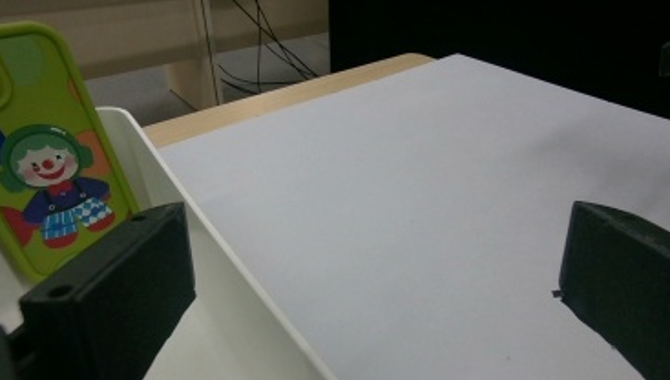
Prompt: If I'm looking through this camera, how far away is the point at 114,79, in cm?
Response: Looks like 226.9 centimetres.

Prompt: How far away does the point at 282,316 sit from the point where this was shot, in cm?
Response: That's 14.0 centimetres.

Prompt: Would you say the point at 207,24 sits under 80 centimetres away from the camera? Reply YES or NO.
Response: NO

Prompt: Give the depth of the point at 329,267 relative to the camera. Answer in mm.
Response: 283 millimetres or so.

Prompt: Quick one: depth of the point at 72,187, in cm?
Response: Its depth is about 25.5 centimetres.

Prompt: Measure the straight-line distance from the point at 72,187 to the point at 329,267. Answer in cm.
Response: Best guess: 17.6 centimetres.

